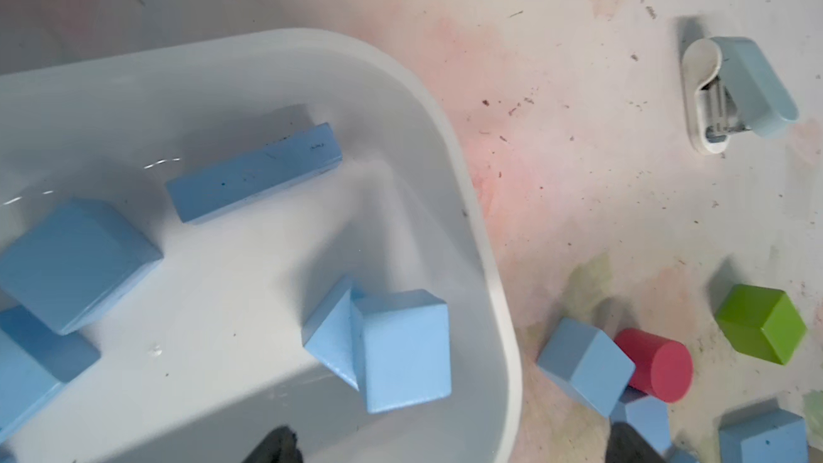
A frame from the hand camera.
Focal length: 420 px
Query: Were the large block at (306, 154) and the green block at (759, 319) swapped, would the camera then see the green block at (759, 319) to the right or left of the large block at (306, 154)?
Options: right | left
Result: left
Query: Which sits closer to the frame's right border: the large block at (306, 154) or the red cylinder at (662, 359)?
Options: the red cylinder | the large block
Result: the red cylinder
Query: Suppose a robot must pull the red cylinder at (662, 359), not push it, so it ends up further off-centre in the image. Which side of the red cylinder at (662, 359) should the gripper hold, right or left?
Options: left | right
Result: right
Query: Moving the green block at (759, 319) away from the photo's centre by pushing: which side is the pusher on, right or left?
Options: right | left
Result: left
Query: Moving at the same steady speed straight from the camera, which could the gripper reach first, the large block at (306, 154) or the green block at (759, 319)?
Options: the green block | the large block
Result: the large block
